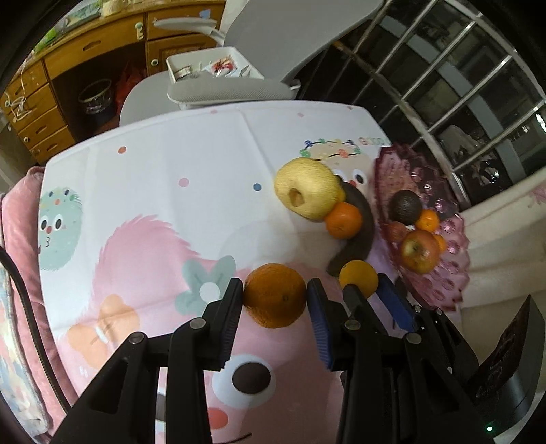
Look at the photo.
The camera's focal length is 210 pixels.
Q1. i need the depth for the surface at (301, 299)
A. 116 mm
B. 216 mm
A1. A

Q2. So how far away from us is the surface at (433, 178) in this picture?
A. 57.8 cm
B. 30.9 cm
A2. B

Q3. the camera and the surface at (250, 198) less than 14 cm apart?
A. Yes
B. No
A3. B

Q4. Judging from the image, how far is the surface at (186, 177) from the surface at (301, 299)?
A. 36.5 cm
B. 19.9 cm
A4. B

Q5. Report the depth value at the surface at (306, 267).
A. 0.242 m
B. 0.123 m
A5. A

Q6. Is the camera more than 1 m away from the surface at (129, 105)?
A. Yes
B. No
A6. B

